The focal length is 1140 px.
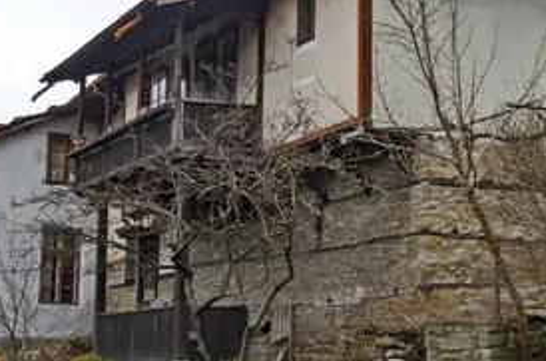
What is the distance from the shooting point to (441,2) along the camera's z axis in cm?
1688

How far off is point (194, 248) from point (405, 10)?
7.81 meters

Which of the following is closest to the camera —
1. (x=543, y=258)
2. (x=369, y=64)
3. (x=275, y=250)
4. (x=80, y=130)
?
(x=543, y=258)

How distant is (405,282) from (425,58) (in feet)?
10.6

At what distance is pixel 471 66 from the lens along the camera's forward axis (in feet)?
56.3

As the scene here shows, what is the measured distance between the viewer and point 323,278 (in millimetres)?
18108

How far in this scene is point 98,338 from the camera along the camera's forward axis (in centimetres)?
2204

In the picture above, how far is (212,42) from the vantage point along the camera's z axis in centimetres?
2103

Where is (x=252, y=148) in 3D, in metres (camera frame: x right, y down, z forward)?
(-0.32, -0.49, 17.59)

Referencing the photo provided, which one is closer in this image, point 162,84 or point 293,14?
point 293,14

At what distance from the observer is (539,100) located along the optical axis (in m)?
17.4

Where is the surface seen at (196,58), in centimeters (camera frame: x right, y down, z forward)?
(-146, -231, 2169)

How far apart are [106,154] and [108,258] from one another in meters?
5.63

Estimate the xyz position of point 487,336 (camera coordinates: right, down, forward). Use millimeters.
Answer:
(2519, 1827, 13282)

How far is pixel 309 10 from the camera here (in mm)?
18010

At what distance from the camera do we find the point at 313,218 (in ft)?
60.6

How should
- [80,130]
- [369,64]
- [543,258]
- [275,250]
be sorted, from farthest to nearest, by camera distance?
[80,130] → [275,250] → [369,64] → [543,258]

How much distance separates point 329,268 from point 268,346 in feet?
5.22

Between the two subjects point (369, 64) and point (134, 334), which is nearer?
point (369, 64)

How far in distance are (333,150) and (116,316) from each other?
19.3ft

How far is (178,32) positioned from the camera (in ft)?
61.9

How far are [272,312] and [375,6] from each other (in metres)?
5.22

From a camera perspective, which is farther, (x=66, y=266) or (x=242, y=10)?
(x=66, y=266)
